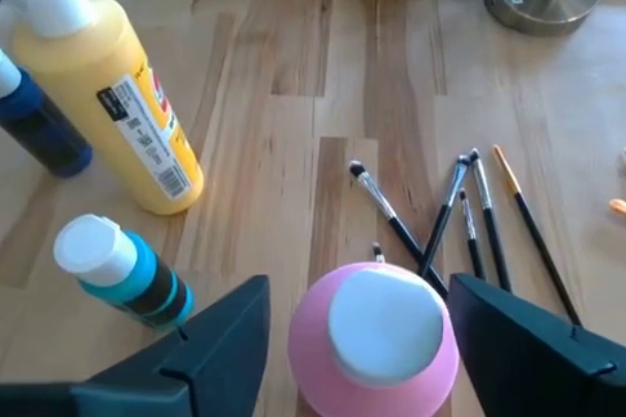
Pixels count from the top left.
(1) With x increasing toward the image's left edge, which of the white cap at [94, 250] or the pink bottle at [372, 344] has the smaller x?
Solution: The pink bottle.
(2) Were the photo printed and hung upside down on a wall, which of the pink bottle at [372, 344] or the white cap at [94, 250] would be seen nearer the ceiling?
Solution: The pink bottle.
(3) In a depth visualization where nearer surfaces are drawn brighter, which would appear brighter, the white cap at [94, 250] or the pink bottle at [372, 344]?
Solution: The pink bottle.
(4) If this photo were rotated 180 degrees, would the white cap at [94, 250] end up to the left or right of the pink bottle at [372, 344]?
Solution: Right.
